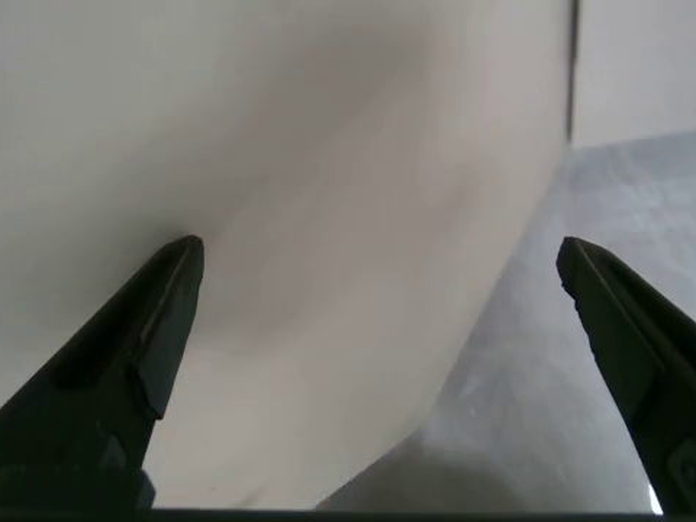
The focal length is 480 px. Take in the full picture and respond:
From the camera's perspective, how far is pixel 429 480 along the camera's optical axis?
27.93 inches

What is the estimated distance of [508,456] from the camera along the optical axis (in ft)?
2.19

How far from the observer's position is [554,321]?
0.66 meters

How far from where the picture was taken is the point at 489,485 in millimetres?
673

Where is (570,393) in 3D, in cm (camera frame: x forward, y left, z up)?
(64.2, -30.2, -18.0)

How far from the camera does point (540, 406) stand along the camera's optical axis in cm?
65.6

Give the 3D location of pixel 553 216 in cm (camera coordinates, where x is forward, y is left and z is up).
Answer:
(67.2, -29.1, 6.3)

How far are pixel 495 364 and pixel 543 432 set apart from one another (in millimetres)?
109

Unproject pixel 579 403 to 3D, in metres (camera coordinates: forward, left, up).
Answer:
(0.637, -0.311, -0.192)

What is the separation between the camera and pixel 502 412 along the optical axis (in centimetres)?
67.7

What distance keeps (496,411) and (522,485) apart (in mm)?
104

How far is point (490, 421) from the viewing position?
68.3cm

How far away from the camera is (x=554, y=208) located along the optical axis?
0.68 m

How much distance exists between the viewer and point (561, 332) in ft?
2.14
